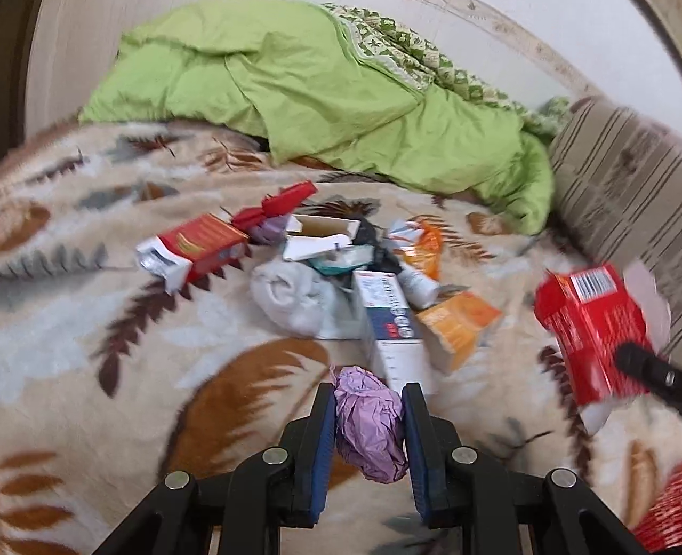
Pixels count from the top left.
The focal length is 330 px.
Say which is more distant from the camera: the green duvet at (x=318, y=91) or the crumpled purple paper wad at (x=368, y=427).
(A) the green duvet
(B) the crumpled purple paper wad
A

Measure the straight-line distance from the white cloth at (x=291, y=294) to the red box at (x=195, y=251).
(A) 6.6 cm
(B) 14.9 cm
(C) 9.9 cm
C

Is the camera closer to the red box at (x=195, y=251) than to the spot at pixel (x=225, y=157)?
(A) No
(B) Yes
B

